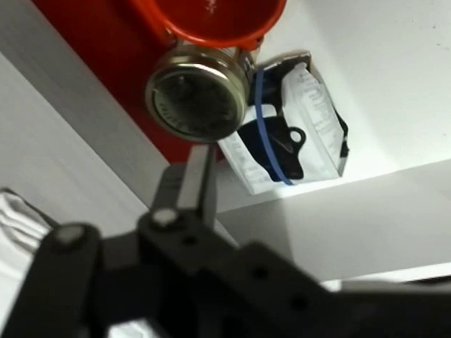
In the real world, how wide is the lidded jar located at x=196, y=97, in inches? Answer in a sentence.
Side to side, the width of the lidded jar located at x=196, y=97 is about 2.8 in.
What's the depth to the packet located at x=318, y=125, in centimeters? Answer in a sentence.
The packet located at x=318, y=125 appears at a camera distance of 41.6 cm.
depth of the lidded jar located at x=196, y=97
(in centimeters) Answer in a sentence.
From where the picture was taken, the lidded jar located at x=196, y=97 is about 37.0 cm away.
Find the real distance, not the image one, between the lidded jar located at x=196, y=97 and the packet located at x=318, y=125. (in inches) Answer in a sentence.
The lidded jar located at x=196, y=97 and the packet located at x=318, y=125 are 4.1 in apart.
